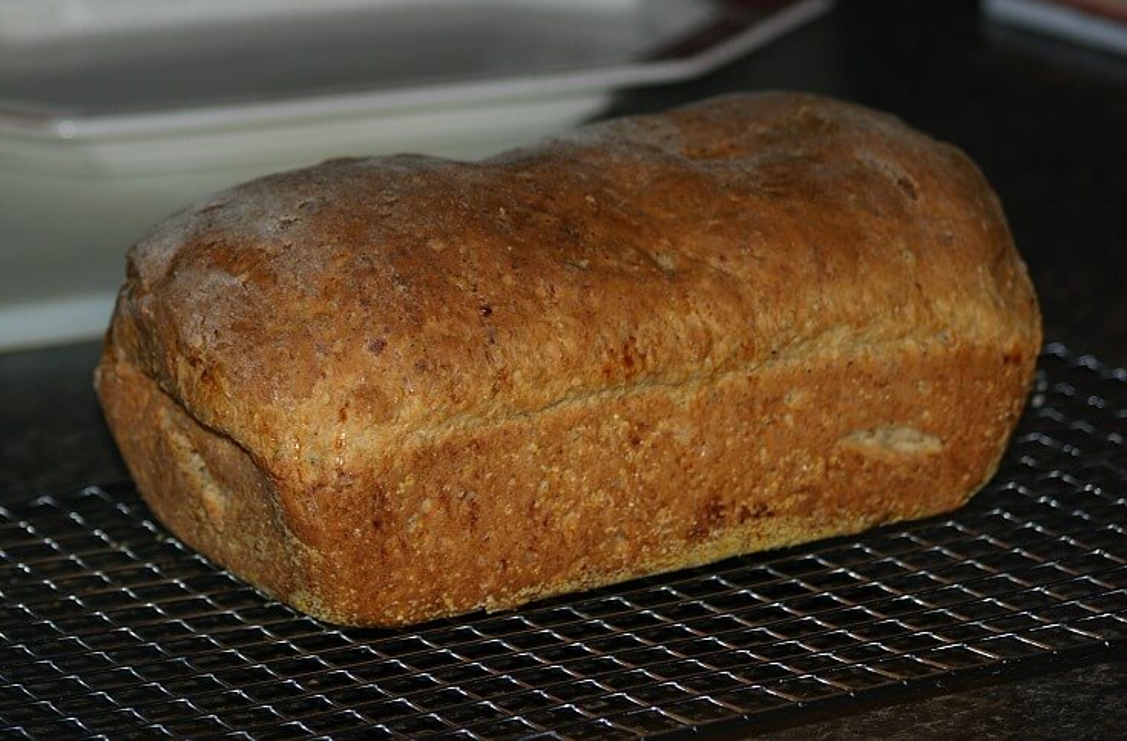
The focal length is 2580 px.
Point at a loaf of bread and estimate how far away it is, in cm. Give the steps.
Pixel: (572, 355)
Endpoints: (112, 416), (1032, 293)
Apparent size = √((1032 - 112)² + (416 - 293)²) = 928 px
Physical size ≈ 24.5 cm
Distance from the camera = focal length × physical size / apparent size = 2580 × 24.5 / 928 = 68.1 cm
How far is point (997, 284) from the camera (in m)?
0.722
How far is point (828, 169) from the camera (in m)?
0.718
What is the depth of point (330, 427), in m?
0.635
